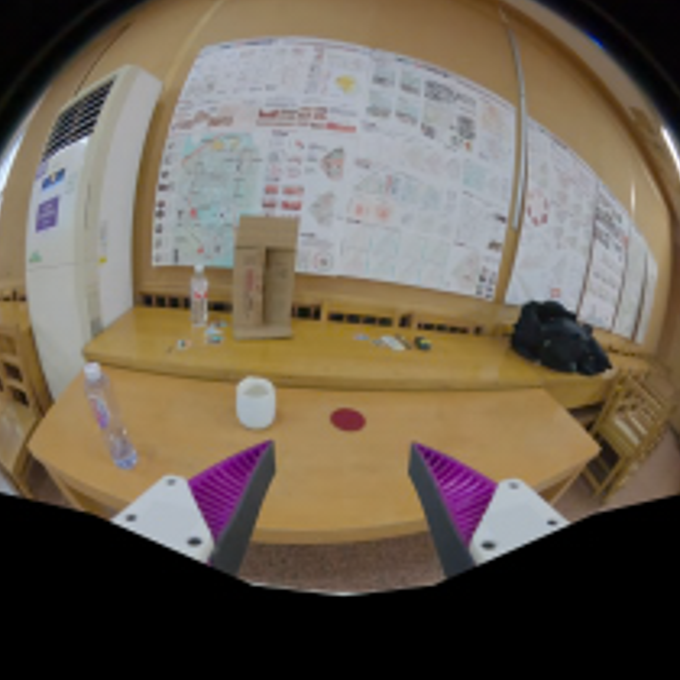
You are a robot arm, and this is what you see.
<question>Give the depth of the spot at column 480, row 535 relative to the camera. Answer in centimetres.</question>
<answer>Roughly 6.5 cm from the viewpoint.</answer>
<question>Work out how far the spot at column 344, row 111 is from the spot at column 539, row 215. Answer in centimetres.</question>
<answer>About 114.4 cm.</answer>
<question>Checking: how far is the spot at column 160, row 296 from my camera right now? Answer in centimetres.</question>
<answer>111.1 cm or so.</answer>
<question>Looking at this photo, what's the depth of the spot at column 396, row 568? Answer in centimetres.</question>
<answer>Estimated at 88.5 cm.</answer>
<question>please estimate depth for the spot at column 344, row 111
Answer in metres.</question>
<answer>The depth is 0.879 m.</answer>
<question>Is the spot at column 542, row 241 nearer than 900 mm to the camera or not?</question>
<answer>Nope</answer>
